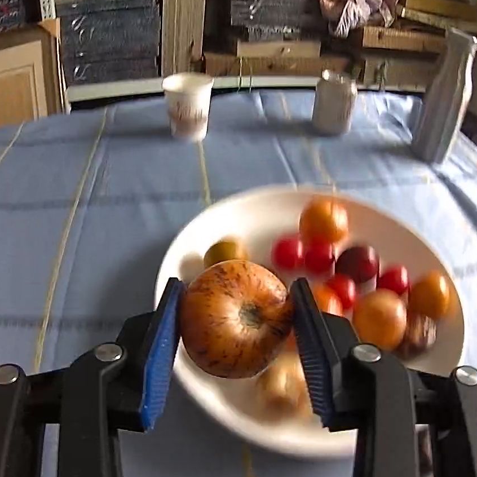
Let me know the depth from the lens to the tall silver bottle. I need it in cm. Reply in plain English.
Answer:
Close to 42.7 centimetres.
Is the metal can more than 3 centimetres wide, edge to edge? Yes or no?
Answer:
Yes.
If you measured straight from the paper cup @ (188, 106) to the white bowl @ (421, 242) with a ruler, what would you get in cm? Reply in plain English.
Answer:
Close to 34.1 centimetres.
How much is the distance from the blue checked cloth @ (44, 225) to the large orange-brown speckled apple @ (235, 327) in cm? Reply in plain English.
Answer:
Approximately 33.0 centimetres.
